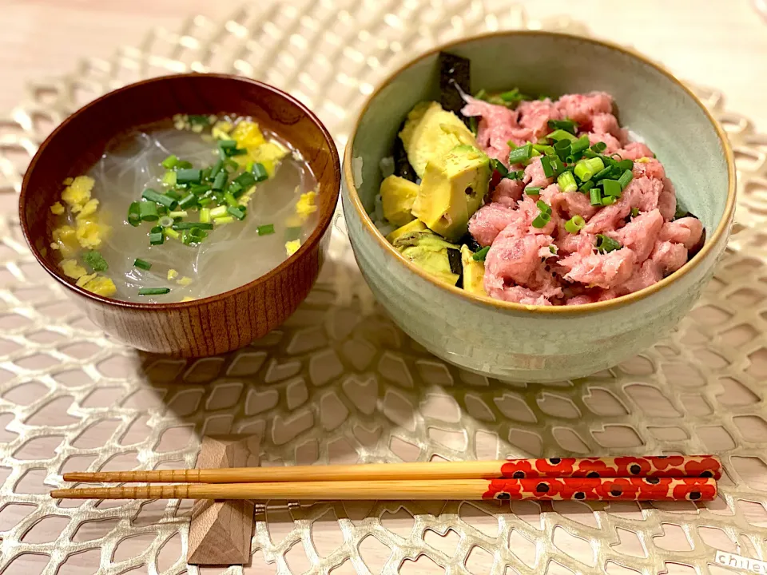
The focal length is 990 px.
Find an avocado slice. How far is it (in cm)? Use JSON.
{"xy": [453, 191], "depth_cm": 34.5}
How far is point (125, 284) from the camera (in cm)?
36.0
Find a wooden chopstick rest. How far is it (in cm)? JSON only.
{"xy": [228, 515], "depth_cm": 33.3}
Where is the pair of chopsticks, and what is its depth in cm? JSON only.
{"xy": [419, 484], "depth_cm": 33.5}
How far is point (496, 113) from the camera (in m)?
0.38
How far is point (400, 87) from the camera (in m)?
0.38
